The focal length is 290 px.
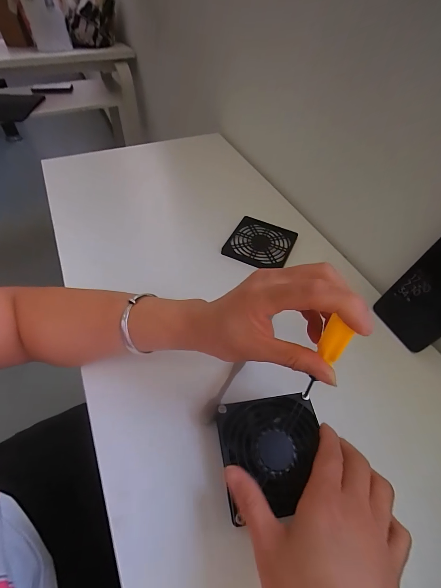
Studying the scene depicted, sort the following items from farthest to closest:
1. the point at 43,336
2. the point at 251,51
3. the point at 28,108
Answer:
the point at 28,108
the point at 251,51
the point at 43,336

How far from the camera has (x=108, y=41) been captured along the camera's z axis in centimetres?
109.1

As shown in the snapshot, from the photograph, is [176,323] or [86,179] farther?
[86,179]

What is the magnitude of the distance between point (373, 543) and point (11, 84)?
181.6cm

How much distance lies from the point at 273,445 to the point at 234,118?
1456 mm

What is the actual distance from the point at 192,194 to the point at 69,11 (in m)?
0.95

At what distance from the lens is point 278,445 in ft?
0.84

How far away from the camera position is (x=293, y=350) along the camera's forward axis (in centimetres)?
20.6

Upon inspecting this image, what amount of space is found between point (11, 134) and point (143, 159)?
2.19 meters

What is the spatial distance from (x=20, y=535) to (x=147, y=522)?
20.0 cm

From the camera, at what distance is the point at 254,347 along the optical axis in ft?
0.70

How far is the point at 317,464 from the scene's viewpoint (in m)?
0.21

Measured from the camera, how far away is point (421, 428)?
1.228 feet

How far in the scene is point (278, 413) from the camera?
272 mm

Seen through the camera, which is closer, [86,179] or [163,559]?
[163,559]

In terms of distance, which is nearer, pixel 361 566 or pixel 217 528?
pixel 361 566

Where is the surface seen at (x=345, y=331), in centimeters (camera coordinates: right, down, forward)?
(8.0, 2.4, 18.3)

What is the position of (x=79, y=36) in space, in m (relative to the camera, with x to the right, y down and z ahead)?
(-0.526, -0.958, 1.064)

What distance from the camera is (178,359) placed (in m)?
0.33

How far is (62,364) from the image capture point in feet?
1.01

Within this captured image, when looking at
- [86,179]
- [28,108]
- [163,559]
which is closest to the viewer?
[163,559]

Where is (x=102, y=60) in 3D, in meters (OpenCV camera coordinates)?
(-0.448, -0.888, 1.087)

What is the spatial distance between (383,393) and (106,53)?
141.9cm
